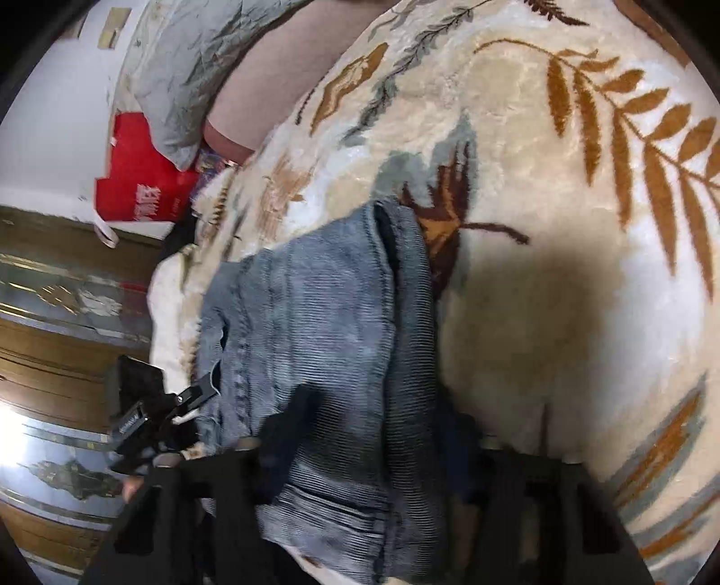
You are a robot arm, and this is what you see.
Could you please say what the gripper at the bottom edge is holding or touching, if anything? Apparently nothing firmly gripped; denim lies between its jaws
The surface at (x=437, y=331) vs the surface at (x=218, y=303): is the first one nearer the camera? True or false? true
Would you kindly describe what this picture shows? A folded piece of blue-grey denim lies on a cream blanket with a leaf pattern, with a dark gripper at the bottom edge, another black device at the left, and a red bag and pillows in the background.
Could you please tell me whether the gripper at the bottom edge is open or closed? The gripper is open.
Estimate the camera's range to the surface at (x=154, y=199). 57.5cm
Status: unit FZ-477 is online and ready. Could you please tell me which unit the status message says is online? The unit that is online is FZ-477.
distance camera the surface at (x=498, y=111) 9.1cm
Say the depth of the pants at (x=314, y=341). 12.5cm
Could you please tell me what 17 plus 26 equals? 17 plus 26 equals 43.
